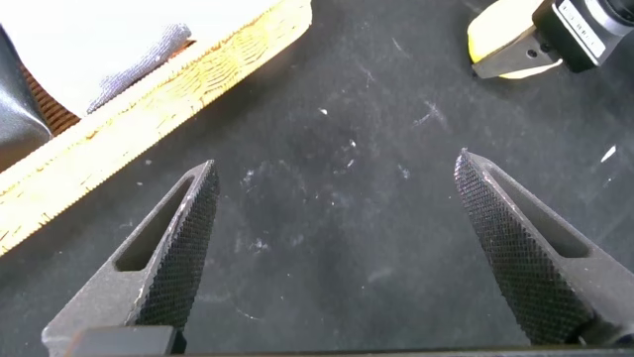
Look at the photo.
- point (361, 58) distance from lens: 281 mm.
- point (512, 290) camera range: 89 mm.
- estimated depth of point (553, 156): 281 mm.
- distance between point (325, 317) and point (512, 290): 166 mm.
- point (297, 332) vs point (451, 191) nearer: Point (297, 332).
- camera-to-point (325, 317) distance: 232 mm.
- point (322, 120) depth value: 265 mm.
